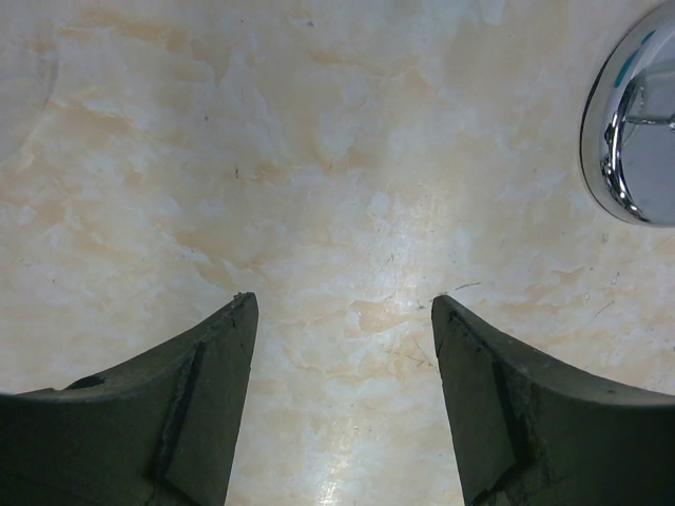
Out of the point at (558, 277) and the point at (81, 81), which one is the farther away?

point at (558, 277)

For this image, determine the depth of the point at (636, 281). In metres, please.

0.318

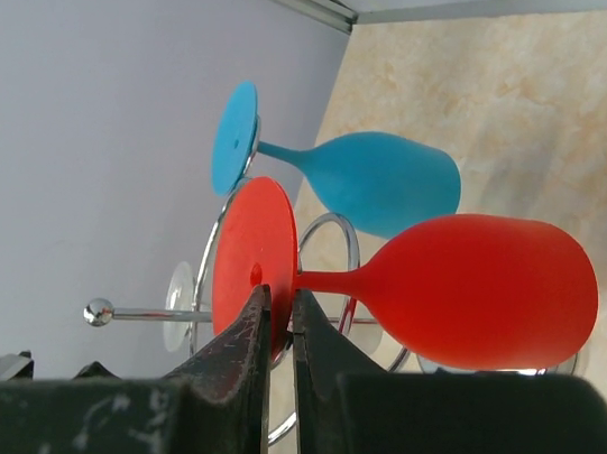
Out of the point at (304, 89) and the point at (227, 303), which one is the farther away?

point at (304, 89)

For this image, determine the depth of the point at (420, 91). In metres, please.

0.492

